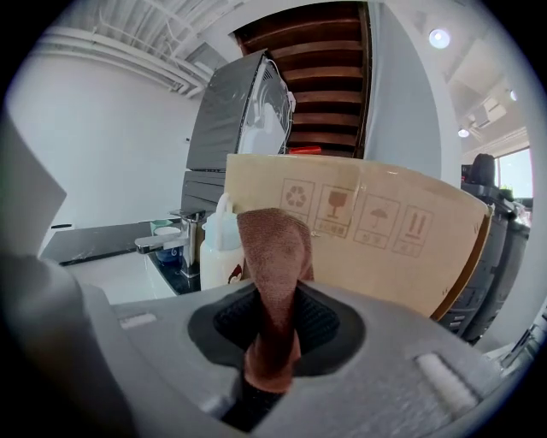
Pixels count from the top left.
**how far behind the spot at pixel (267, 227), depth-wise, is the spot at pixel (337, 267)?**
9.0 centimetres.

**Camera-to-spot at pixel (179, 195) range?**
204.1 centimetres.

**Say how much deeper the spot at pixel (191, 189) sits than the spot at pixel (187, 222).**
50.1 centimetres.

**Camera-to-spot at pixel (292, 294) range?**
8.5 centimetres.

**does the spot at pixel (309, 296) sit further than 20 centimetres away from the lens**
No.

